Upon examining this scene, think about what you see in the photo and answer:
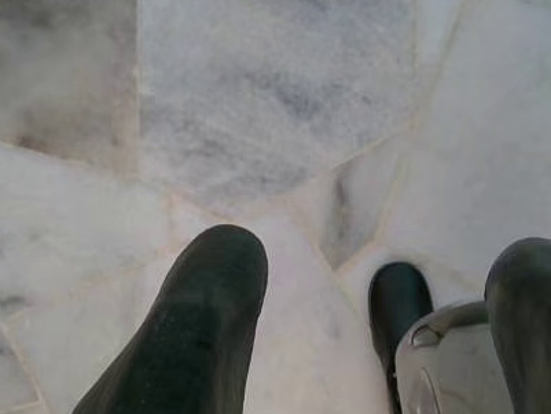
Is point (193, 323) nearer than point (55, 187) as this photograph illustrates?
Yes

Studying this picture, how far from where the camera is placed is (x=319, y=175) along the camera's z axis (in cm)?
62.5

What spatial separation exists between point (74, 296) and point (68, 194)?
0.12 meters

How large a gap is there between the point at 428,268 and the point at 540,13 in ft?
1.01

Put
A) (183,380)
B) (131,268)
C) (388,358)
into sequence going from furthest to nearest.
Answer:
(131,268)
(388,358)
(183,380)

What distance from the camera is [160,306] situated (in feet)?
0.26

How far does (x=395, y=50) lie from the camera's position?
61.7cm

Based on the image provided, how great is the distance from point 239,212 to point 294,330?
147 millimetres

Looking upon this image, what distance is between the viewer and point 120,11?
0.66 meters

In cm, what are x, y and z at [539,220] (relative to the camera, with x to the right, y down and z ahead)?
(29.3, 1.5, 59.4)

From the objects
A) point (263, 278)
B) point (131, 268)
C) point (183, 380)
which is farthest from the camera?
point (131, 268)

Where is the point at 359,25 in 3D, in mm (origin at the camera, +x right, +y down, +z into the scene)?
(93, -199, 623)

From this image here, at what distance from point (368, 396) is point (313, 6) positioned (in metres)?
0.44

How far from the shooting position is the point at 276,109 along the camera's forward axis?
633 millimetres

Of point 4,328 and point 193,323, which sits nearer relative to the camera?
point 193,323

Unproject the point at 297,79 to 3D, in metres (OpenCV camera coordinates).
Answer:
(0.026, -0.141, 0.631)

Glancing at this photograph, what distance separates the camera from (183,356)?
0.211ft

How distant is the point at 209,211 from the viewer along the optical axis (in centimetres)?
64.2

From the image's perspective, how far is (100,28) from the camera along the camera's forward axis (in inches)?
26.08

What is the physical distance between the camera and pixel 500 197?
23.60 inches

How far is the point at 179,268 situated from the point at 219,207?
0.55 m

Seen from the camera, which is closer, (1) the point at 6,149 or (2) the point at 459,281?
(2) the point at 459,281

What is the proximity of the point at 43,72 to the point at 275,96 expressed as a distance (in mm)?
266
